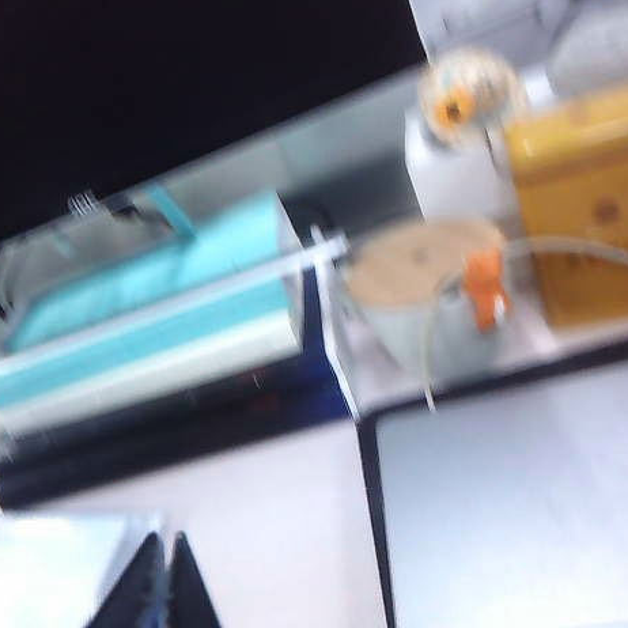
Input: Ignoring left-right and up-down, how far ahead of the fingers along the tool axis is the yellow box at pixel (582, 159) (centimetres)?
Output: 28.4cm
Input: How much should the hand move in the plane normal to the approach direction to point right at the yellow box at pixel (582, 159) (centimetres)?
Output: Right: 20.3cm, then down: 3.5cm
